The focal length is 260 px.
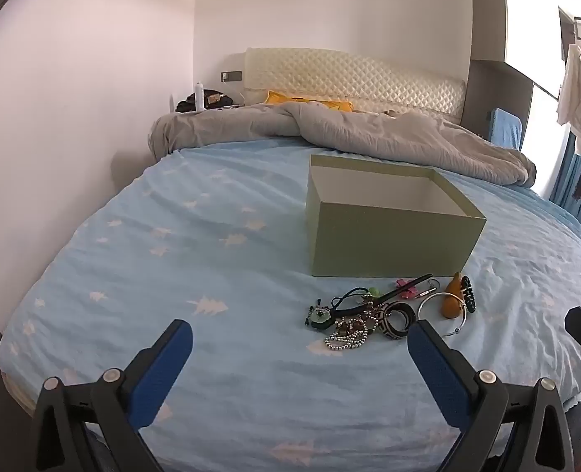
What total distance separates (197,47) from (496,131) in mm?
2322

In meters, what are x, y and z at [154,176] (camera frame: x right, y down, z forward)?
(-0.372, -0.165, 0.617)

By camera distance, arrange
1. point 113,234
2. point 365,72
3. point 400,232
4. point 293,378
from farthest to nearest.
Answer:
point 365,72, point 113,234, point 400,232, point 293,378

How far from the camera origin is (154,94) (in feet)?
4.05

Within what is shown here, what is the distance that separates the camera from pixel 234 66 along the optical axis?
64.24 inches

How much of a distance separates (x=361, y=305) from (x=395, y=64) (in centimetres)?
191.9

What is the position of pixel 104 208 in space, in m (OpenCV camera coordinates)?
(-0.446, -0.072, 0.489)

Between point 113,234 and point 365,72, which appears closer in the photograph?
point 113,234

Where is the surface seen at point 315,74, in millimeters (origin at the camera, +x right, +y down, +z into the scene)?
(170, -1162, 1561)

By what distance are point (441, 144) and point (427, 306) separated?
75.2cm

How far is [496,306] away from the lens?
271 millimetres

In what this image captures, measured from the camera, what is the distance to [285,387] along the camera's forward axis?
0.20 metres

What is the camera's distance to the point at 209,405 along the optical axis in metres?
0.18

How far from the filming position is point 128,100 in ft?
3.30

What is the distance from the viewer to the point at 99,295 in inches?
10.58

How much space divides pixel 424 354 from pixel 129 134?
1488 mm

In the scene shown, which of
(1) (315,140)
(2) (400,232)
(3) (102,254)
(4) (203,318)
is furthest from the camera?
(1) (315,140)

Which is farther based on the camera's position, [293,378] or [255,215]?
[255,215]

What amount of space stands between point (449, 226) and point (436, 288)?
9.1cm

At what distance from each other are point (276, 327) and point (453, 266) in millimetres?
265

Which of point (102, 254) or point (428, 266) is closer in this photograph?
point (428, 266)

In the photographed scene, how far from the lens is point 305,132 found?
804mm

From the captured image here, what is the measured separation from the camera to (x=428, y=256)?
30.6 centimetres
